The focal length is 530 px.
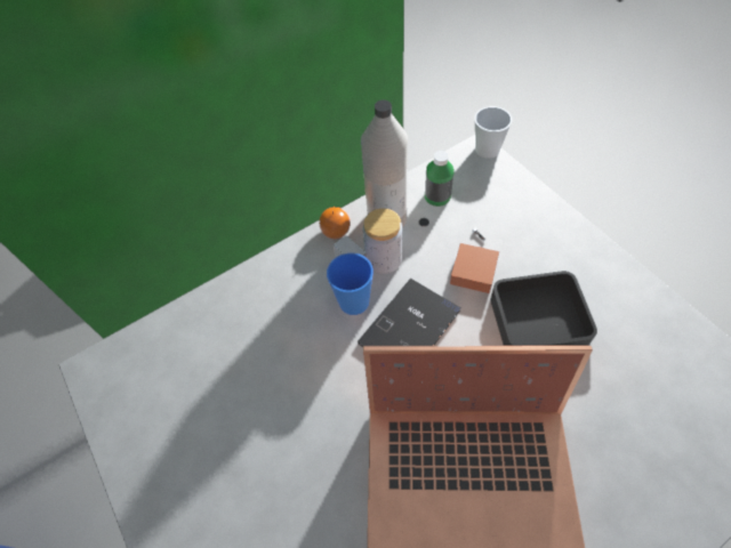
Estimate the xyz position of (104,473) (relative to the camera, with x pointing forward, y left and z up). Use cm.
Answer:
(91.9, 45.1, -34.4)

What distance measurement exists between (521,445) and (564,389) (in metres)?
0.12

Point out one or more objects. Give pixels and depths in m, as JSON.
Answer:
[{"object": "tray", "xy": [543, 311], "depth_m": 1.037}, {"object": "jar", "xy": [383, 240], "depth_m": 1.011}, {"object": "cup", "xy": [351, 277], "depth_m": 1.058}, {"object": "laptop", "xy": [471, 446], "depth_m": 0.894}]

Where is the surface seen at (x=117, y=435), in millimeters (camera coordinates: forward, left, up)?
(954, 446, -290)

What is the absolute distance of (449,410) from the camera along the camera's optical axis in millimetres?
918

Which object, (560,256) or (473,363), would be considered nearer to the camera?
(473,363)

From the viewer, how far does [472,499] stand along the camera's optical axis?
0.85 metres

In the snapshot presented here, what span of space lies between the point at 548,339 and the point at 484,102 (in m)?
2.02

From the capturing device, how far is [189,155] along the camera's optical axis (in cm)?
129.0

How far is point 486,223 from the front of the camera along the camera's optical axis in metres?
1.17

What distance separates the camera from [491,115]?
4.086 feet

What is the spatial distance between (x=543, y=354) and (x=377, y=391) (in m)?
0.27

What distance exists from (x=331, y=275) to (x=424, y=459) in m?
0.37

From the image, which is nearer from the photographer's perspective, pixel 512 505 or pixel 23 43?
pixel 512 505

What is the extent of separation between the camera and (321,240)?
116.6cm

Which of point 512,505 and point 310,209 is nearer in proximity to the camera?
point 512,505

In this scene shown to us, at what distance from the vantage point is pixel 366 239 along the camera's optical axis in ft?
3.38

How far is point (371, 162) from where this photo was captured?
0.99 meters
